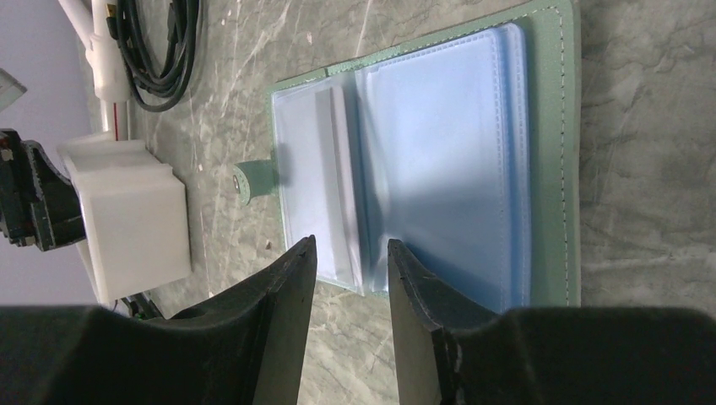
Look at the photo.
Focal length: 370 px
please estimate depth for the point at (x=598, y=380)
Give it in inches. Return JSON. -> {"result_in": 1.1}
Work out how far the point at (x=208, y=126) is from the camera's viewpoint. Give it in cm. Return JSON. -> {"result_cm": 27.6}
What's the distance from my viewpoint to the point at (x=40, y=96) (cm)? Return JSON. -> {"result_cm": 60.7}
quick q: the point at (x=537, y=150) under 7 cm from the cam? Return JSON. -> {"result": false}
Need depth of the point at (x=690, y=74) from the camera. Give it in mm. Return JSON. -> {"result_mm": 82}
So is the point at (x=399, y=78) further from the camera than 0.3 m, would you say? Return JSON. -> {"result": false}
